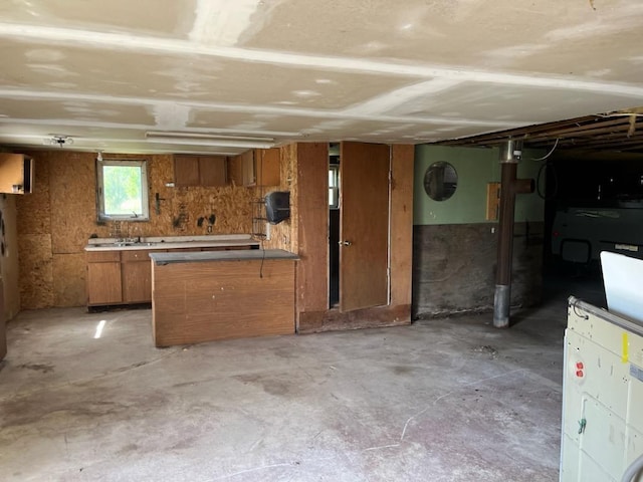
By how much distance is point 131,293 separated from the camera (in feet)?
19.9

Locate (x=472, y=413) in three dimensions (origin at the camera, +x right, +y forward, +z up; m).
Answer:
(1.03, 3.20, -1.17)

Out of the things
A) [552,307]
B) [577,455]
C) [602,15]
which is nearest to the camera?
[602,15]

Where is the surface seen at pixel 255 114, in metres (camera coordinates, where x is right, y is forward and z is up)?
(-0.46, 3.27, 0.87)

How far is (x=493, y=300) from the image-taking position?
5.80m

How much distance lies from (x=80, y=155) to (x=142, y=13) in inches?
215

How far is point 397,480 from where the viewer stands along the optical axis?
245 centimetres

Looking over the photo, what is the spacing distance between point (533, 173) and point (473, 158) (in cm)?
96

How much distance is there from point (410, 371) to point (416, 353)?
45 cm

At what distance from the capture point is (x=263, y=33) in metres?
1.64

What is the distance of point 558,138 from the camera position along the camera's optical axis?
185 inches

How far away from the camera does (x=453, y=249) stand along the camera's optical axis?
5.71m

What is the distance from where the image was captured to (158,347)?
448cm

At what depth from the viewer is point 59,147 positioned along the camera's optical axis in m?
5.55

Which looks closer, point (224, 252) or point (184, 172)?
point (224, 252)

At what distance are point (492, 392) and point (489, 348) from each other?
1.05m

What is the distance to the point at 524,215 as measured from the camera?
237 inches

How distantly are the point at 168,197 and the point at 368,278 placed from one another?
3.26 metres

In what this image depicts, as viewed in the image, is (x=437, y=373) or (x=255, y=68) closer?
(x=255, y=68)

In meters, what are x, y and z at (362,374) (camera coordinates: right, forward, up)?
(0.33, 3.88, -1.10)

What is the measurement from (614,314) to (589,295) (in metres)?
5.80

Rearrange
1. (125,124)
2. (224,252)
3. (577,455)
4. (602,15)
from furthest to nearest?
1. (224,252)
2. (125,124)
3. (577,455)
4. (602,15)

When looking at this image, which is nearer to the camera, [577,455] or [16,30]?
[16,30]
